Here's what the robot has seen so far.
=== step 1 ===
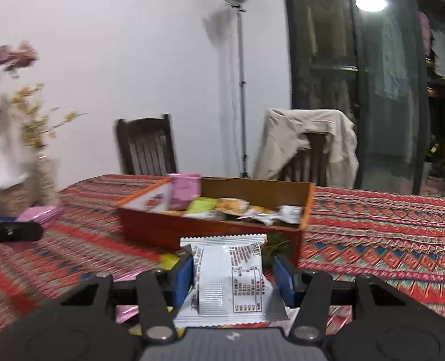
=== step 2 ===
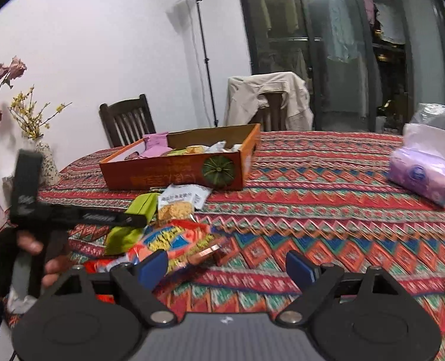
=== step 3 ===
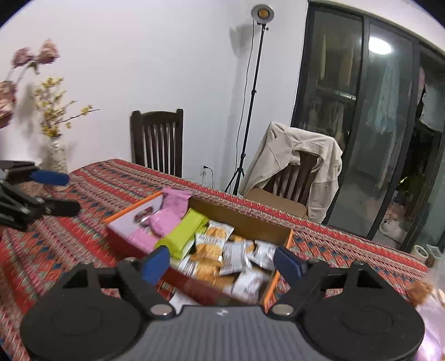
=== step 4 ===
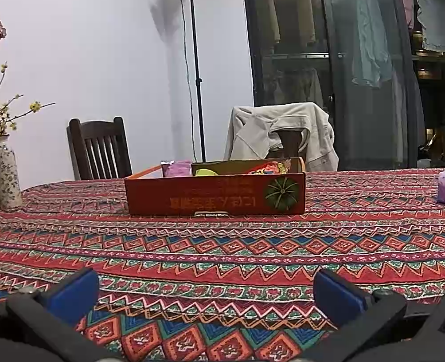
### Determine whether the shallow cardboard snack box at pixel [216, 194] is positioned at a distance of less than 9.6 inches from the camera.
no

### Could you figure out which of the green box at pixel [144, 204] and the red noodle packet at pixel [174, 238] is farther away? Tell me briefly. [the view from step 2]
The green box.

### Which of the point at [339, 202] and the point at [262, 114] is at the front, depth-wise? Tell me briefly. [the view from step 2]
The point at [339, 202], I think.

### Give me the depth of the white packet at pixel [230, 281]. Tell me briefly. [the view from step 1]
I'd estimate 4.6 inches.

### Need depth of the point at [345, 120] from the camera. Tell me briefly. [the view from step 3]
62.9 inches, roughly.

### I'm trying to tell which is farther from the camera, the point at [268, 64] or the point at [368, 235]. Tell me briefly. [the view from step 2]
It would be the point at [268, 64].

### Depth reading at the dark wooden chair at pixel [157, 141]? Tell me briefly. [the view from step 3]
It's roughly 43.2 inches from the lens.

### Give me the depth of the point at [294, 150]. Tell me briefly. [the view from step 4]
Maybe 61.9 inches.

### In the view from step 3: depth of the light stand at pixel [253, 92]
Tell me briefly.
It's about 59.3 inches away.

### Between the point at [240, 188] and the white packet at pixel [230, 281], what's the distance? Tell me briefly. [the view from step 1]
They're about 17.5 inches apart.

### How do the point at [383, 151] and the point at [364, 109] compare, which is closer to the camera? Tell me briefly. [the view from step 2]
Looks like the point at [383, 151].

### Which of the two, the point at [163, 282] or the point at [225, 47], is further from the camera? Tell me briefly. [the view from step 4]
The point at [225, 47] is deeper.

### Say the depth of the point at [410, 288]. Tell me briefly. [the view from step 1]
Its depth is about 9.6 inches.

